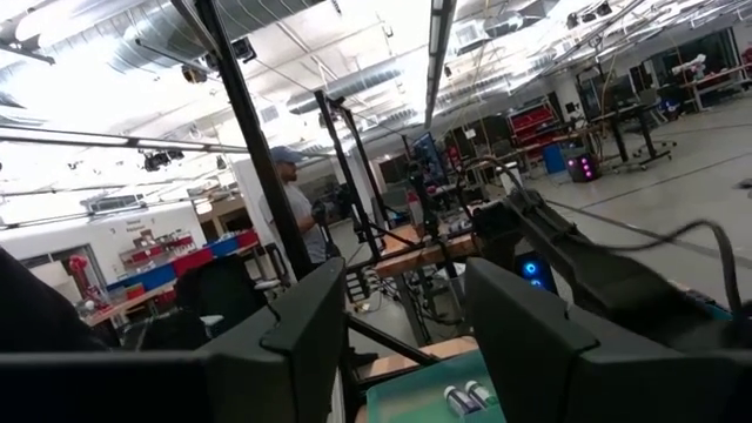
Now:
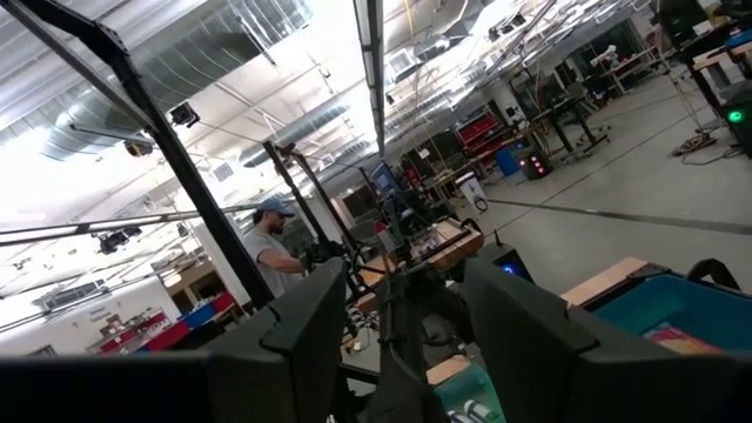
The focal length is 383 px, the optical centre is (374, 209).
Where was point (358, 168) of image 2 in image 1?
[401, 135]
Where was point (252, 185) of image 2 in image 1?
[293, 132]
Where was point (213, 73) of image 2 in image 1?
[277, 11]
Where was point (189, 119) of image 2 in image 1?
[247, 54]
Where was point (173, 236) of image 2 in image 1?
[211, 167]
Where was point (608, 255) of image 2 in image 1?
hidden
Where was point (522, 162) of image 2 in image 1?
[570, 162]
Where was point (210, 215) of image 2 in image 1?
[258, 155]
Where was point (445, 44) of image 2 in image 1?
[519, 22]
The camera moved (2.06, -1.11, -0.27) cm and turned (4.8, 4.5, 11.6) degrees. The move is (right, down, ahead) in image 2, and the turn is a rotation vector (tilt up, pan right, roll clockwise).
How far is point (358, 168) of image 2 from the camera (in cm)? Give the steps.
Same point in image 1: (401, 135)
Lens distortion: small
Without the rotation = (401, 135) rotated by (-4.8, -4.5, -11.6) degrees = (359, 167)
Parallax in x = 359 − 358 = 1 px, too small to triangulate
Estimated depth ≈ 571.7 cm
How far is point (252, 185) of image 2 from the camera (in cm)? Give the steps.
Same point in image 1: (293, 132)
Lens distortion: small
Without the rotation = (293, 132) rotated by (-4.8, -4.5, -11.6) degrees = (251, 184)
Parallax in x = 251 − 252 = -1 px, too small to triangulate
Estimated depth ≈ 549.1 cm
